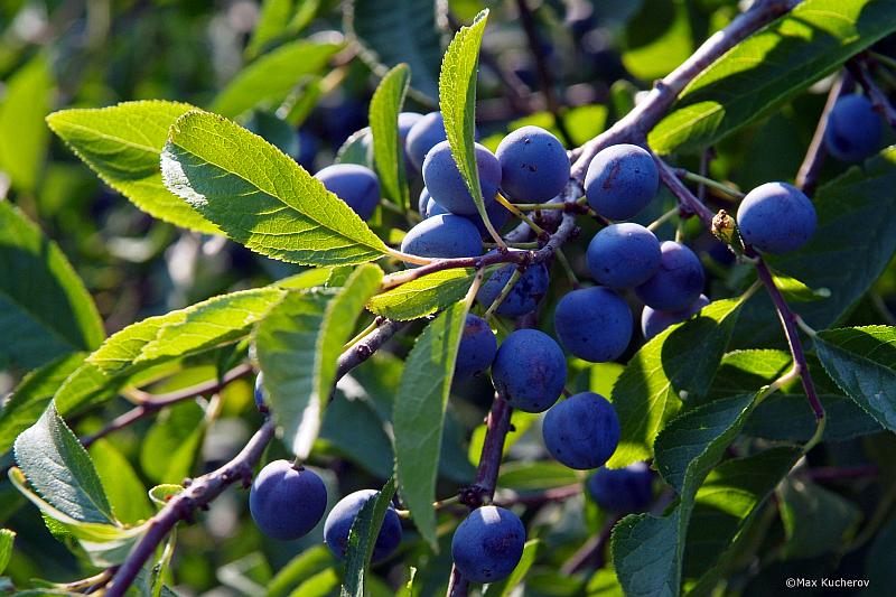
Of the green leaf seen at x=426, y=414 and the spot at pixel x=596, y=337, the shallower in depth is the green leaf seen at x=426, y=414.
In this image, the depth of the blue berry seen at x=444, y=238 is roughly 23.1 cm.
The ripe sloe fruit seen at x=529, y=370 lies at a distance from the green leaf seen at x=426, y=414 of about 3.0 cm.
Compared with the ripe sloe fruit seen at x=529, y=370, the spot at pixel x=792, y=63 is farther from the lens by 4.4 cm.
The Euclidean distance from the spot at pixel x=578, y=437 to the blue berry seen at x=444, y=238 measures 4.5 cm.
